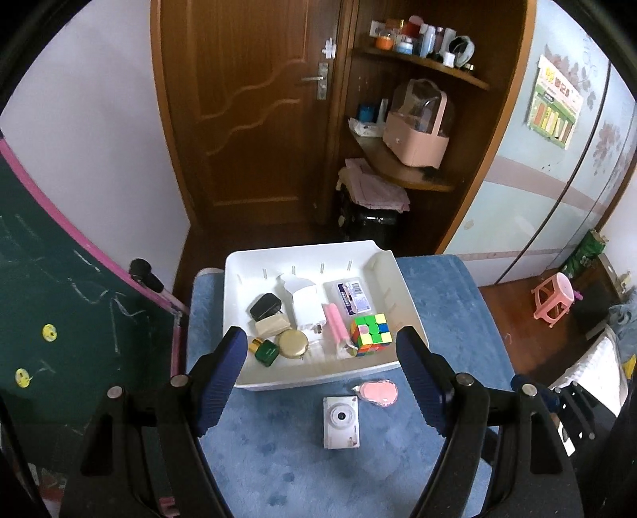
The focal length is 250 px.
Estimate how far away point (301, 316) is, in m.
0.422
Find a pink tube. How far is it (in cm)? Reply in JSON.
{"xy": [337, 325], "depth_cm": 41.4}
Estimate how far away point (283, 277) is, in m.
0.483
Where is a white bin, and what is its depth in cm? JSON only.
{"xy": [255, 259], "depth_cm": 44.7}
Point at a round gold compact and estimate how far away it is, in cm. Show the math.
Position in the image: (293, 344)
Edges: (290, 328), (296, 359)
Size in pixels = √((296 - 290)² + (359 - 328)²) = 32 px
True size ≈ 5.4 cm
Depth = focal length × true size / size in pixels = 250 × 5.4 / 32 = 42.2 cm
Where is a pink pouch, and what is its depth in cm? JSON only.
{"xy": [380, 393], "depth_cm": 35.6}
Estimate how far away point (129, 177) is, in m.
0.677
